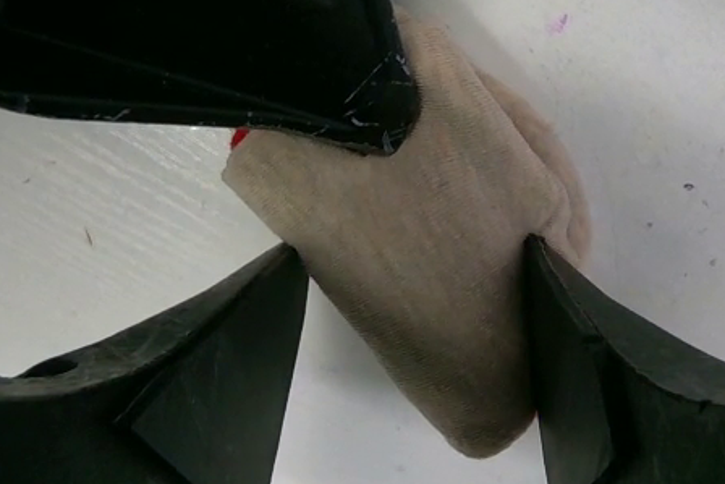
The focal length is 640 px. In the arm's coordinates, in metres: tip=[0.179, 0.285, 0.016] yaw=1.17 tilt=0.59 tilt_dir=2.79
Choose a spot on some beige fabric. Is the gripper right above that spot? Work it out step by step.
Beige fabric: at (410, 237)
Spot straight below the gripper: (413, 256)
Error right in the picture: about 0.001 m
Error up in the picture: about 0.011 m
Picture right, in the arm's axes = (cos(yaw), sin(yaw)) = (cos(1.17), sin(1.17)) = (0.390, 0.921)
Picture up, in the arm's axes = (-sin(yaw), cos(yaw)) = (-0.921, 0.390)
Move = error right * picture right + error up * picture up = 0.001 * (0.390, 0.921) + 0.011 * (-0.921, 0.390) = (-0.010, 0.005) m
Target = tip + move = (0.179, 0.285) + (-0.010, 0.005) = (0.169, 0.290) m
Distance to move = sqrt((-0.010)^2 + 0.005^2) = 0.011 m
Lined up (within 0.02 m)? 0.011 < 0.02, so yes
